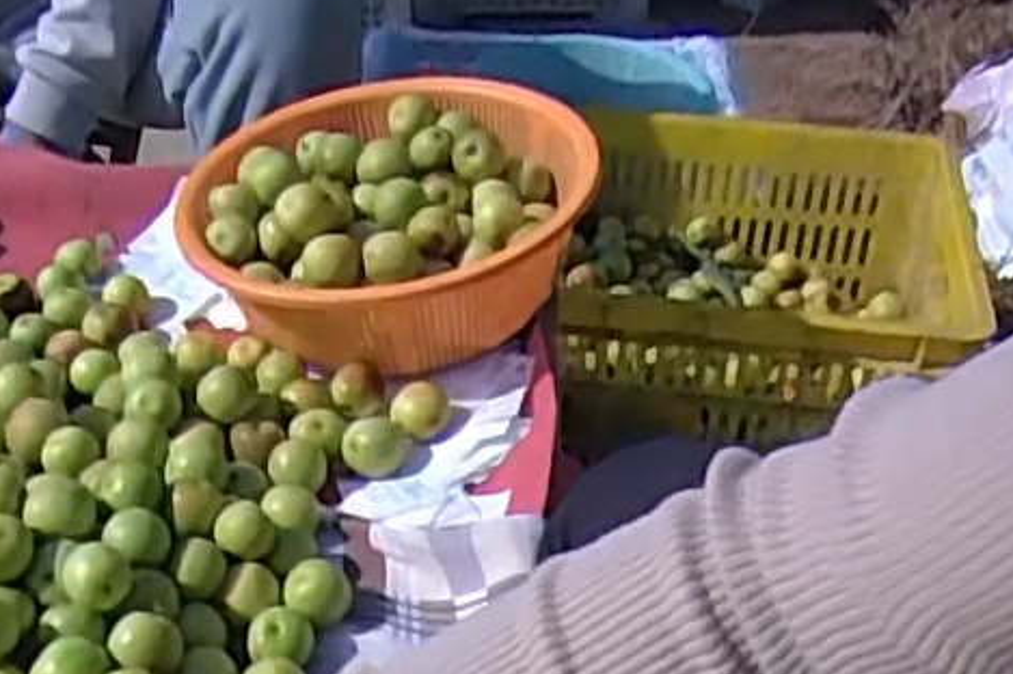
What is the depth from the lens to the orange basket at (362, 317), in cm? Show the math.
Edge pixels: (172, 206), (591, 204)
Real size parallel to the image plane ≈ 27.6 cm
Size in the image = √((591 − 172)² + (206 − 204)²) = 419 px
Focal length ≈ 1320 px
Depth = focal length × real size ÷ size in the image = 1320 × 27.6 ÷ 419 = 86.9 cm
